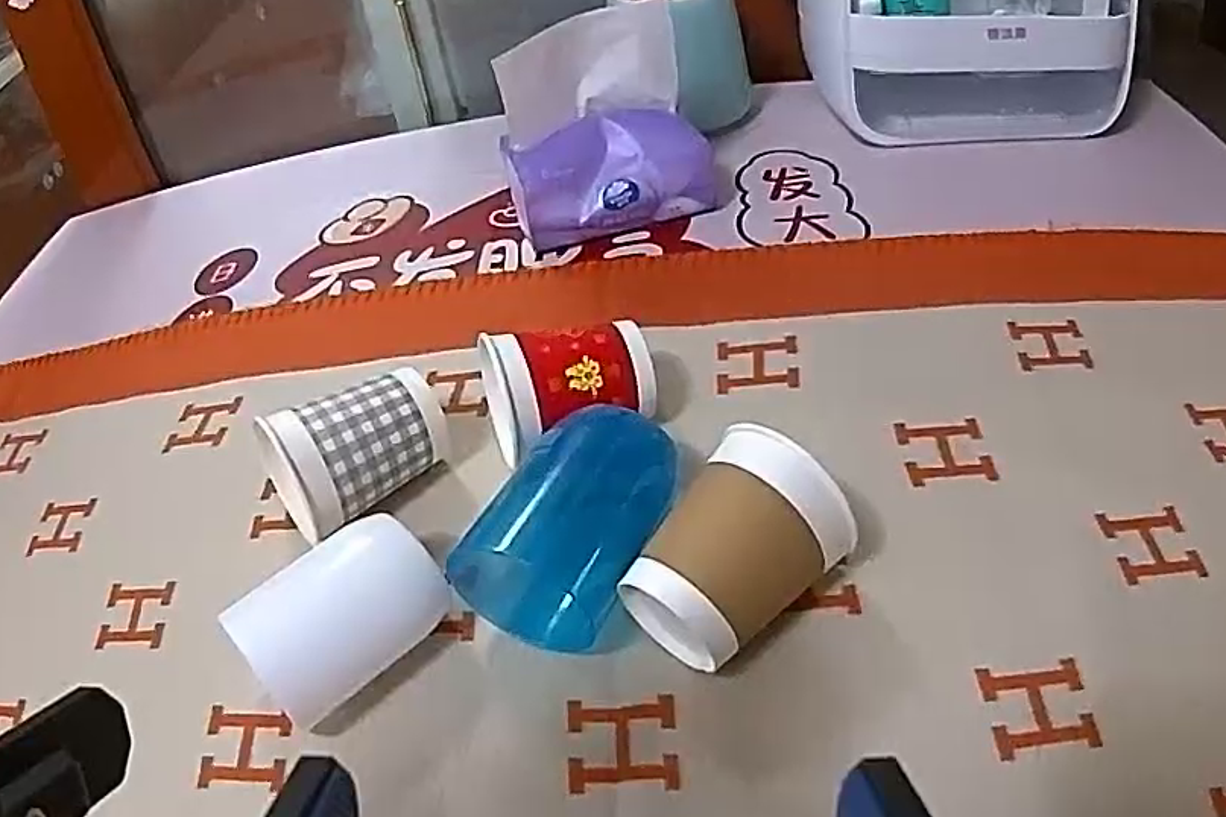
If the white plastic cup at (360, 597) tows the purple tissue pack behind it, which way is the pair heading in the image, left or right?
left
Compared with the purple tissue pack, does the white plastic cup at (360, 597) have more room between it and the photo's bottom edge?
no
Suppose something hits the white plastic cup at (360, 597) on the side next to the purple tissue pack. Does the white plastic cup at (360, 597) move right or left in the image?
left
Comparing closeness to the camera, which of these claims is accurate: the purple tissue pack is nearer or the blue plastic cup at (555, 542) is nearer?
the blue plastic cup is nearer
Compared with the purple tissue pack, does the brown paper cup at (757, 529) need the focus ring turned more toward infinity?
no
